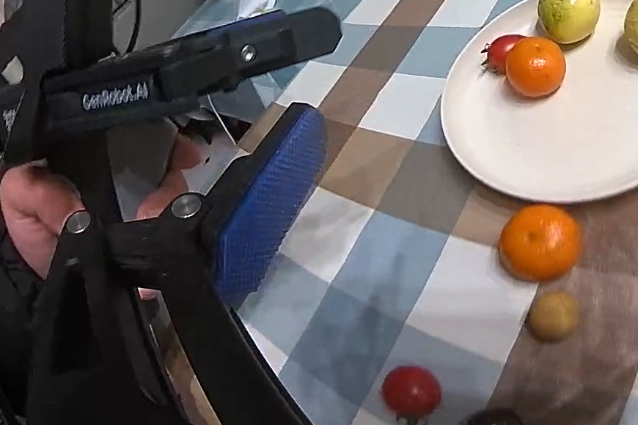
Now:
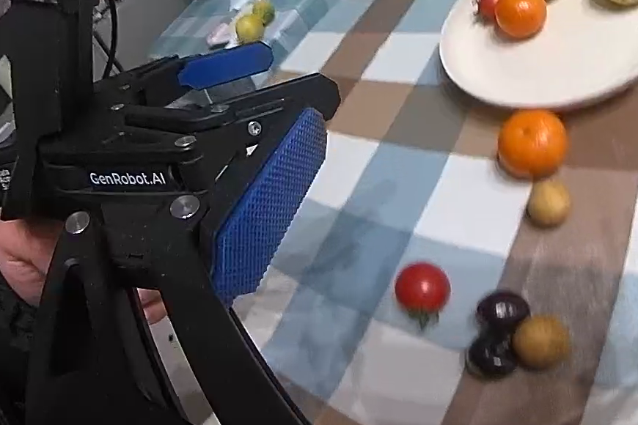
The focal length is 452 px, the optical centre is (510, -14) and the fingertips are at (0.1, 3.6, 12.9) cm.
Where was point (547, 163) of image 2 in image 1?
[554, 269]
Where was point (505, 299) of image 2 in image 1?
[499, 418]
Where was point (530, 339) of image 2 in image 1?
out of view
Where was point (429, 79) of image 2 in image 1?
[430, 137]
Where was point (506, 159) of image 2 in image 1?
[508, 260]
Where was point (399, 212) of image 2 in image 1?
[391, 297]
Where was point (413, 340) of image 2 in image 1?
out of view
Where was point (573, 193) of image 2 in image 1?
[582, 304]
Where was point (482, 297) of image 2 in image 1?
[473, 412]
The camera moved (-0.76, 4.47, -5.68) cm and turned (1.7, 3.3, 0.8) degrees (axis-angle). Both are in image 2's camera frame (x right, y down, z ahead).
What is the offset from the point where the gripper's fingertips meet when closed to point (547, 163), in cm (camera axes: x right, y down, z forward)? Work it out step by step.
Same point in image 1: (554, 269)
Lens distortion: too large to triangulate
Depth ~ 24.3 cm
Right of the camera ~ 2.1 cm
Down from the camera ~ 10.1 cm
Offset = (right, down, depth) - fingertips = (2.1, 10.1, 24.3) - (0.1, 3.6, 12.9) = (2.0, 6.5, 11.4) cm
If I closed now, would that point be between the fingertips? no
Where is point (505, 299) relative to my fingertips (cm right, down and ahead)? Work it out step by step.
Same point in image 1: (499, 418)
Lens distortion: too large to triangulate
Depth ~ 17.8 cm
Right of the camera ~ -0.2 cm
Down from the camera ~ 15.0 cm
Offset = (right, down, depth) - fingertips = (-0.2, 15.0, 17.8) - (0.1, 3.6, 12.9) = (-0.3, 11.4, 4.9) cm
If I closed now, would that point be between the fingertips? no
